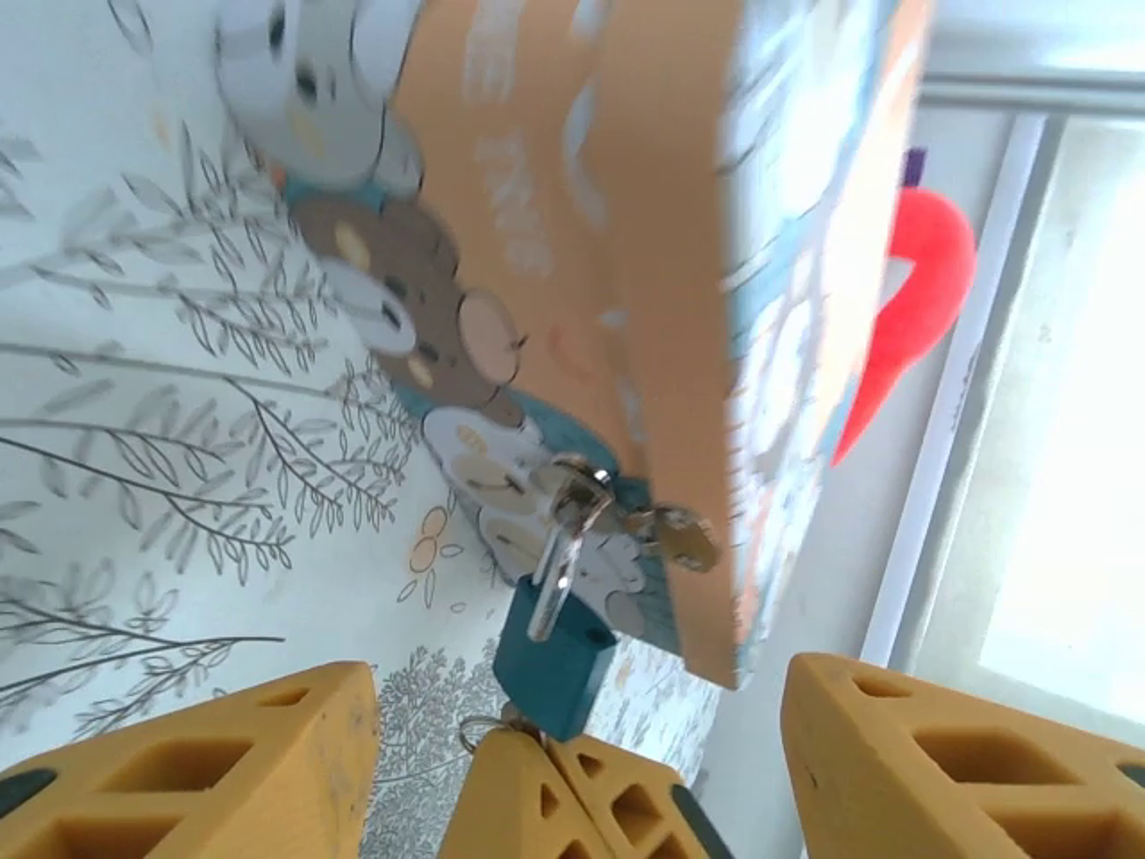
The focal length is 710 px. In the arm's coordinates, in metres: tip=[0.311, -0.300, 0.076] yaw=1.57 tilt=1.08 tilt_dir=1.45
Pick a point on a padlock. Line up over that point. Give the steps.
Padlock: pixel (557, 654)
Spot straight below the gripper: (249, 547)
Error right in the image: about 0.029 m
Error up in the image: about -0.033 m
Image right, in the arm's axes = (cos(yaw), sin(yaw)) = (cos(1.57), sin(1.57)) = (0.001, 1.000)
Image up, in the arm's axes = (-sin(yaw), cos(yaw)) = (-1.000, 0.001)
Move = error right * image right + error up * image up = 0.029 * (0.001, 1.000) + (-0.033) * (-1.000, 0.001) = (0.033, 0.029) m
New position = tip + move = (0.311, -0.300) + (0.033, 0.029) = (0.344, -0.271) m
Distance to move = sqrt(0.033^2 + 0.029^2) = 0.044 m
Lined up before the move (within 0.02 m)? 0.044 >= 0.02, so no
